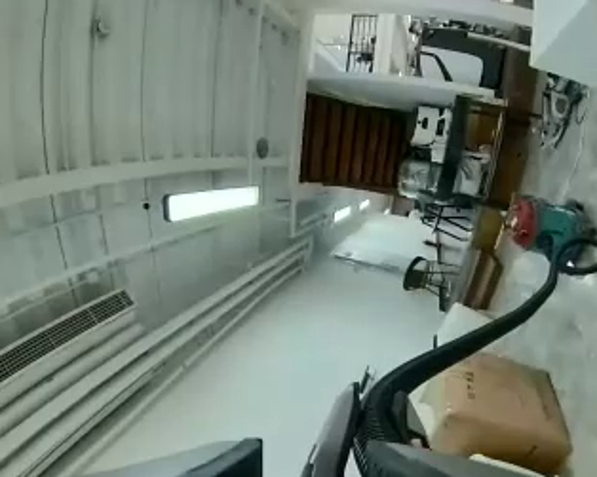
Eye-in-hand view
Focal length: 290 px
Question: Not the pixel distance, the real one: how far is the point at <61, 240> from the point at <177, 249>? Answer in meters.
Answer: Close to 1.05 metres.

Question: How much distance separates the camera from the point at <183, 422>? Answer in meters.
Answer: The depth is 1.74 metres.

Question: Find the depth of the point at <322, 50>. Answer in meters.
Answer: Close to 6.84 metres.

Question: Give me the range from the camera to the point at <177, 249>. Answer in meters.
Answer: 2.49 metres, roughly.

